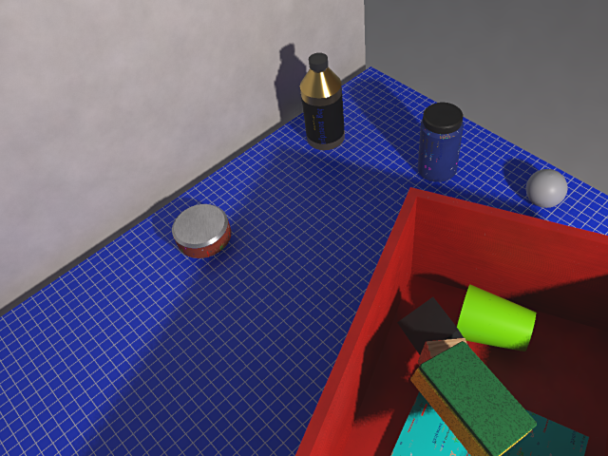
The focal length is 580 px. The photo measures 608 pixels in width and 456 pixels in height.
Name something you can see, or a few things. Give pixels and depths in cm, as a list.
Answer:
- bottle (322, 104): 91.6 cm
- cube (428, 325): 66.5 cm
- cup (495, 320): 68.7 cm
- can (201, 231): 86.2 cm

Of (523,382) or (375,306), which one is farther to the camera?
(523,382)

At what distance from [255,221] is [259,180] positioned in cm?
8.8

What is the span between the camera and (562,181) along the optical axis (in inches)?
32.62

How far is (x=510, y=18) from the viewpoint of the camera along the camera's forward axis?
7.822 ft

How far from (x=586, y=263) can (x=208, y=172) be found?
628mm

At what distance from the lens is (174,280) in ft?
2.804

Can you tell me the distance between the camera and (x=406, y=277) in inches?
30.66

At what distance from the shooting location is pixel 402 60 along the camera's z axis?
2280 mm

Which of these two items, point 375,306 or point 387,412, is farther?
point 387,412

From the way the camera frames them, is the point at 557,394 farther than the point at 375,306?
Yes

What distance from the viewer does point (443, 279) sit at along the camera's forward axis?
79.3 centimetres

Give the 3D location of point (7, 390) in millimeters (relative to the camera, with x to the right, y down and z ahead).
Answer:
(-391, 215, 772)

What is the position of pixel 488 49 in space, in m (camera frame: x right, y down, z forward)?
(0.734, -0.708, 2.267)

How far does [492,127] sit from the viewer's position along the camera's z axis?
6.536ft

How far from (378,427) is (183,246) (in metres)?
0.380

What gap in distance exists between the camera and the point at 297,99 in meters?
1.072

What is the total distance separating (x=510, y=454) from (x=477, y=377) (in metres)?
0.137
